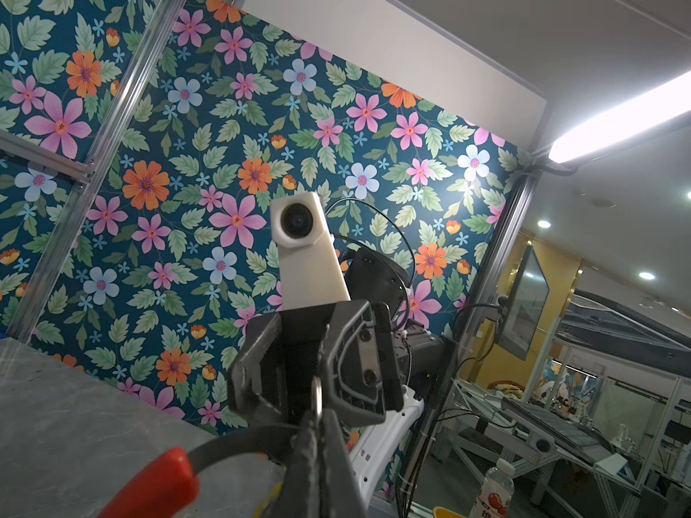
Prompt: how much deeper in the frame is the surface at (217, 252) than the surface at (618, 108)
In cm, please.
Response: About 15.7cm.

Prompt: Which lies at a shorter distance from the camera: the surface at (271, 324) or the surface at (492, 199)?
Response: The surface at (271, 324).

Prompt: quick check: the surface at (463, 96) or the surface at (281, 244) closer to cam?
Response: The surface at (281, 244).

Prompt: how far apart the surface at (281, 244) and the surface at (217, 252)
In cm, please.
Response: About 58.3cm.

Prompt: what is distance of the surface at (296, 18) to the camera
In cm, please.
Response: About 81.2cm.

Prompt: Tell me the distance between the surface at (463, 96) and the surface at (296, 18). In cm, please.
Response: About 52.2cm.

